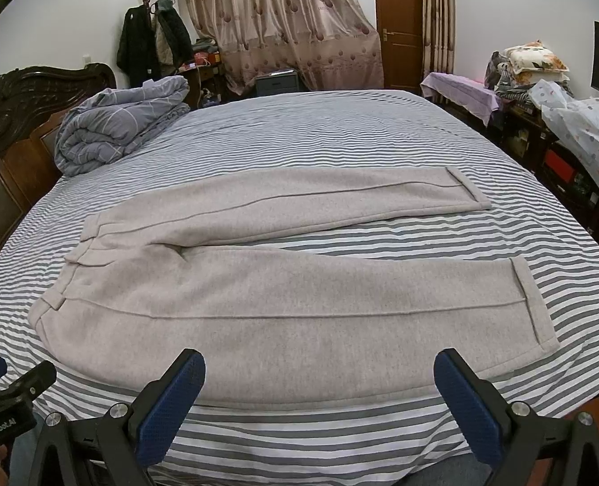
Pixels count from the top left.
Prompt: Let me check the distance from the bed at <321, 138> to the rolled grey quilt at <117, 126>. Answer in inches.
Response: The real-world distance between the bed at <321, 138> and the rolled grey quilt at <117, 126> is approximately 36.3 in.

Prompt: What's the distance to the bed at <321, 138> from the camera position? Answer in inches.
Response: The bed at <321, 138> has a depth from the camera of 29.2 in.

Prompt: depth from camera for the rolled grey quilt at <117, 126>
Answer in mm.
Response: The z-distance from the camera to the rolled grey quilt at <117, 126> is 935 mm.

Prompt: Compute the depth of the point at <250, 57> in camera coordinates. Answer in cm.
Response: The point at <250, 57> is at a depth of 310.0 cm.

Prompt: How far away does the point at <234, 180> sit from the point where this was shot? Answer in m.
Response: The camera is separated from the point at <234, 180> by 0.555 m.

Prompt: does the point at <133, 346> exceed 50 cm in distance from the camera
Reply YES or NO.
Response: NO

